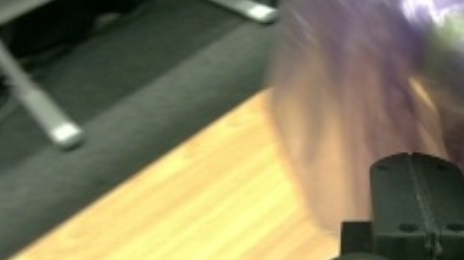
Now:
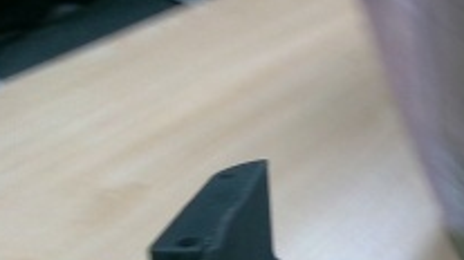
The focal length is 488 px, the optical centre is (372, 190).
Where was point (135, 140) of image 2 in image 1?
out of view
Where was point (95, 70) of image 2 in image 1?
[171, 192]
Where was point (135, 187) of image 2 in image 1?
out of view
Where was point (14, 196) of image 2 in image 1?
out of view
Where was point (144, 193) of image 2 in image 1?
out of view
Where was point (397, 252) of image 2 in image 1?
out of view
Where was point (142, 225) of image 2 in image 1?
out of view
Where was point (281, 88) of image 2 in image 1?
hidden
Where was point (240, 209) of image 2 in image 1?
on the gripper
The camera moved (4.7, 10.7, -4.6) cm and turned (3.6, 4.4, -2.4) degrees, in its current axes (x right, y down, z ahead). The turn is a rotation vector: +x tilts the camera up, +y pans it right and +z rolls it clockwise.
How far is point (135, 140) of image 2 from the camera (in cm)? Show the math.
In image 1: out of view, so can't triangulate
Depth by eye ≈ 30.7 cm
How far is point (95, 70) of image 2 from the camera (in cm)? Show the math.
In image 1: (171, 192)
Lens distortion: small
With the camera's turn undone = (171, 192) rotated by (-3.6, -4.4, 2.4) degrees = (125, 214)
Shift in y = 214 − 70 = 144 px
Pixels from centre = 214 − 190 = 24 px
Depth = (focal length × move down − pixels from centre × move ahead) / shift = (488 × 10.7 − 24 × (-4.6)) / 144 = (5221.6 − (-110.4)) / 144 = 5332 / 144 = 37.0 cm
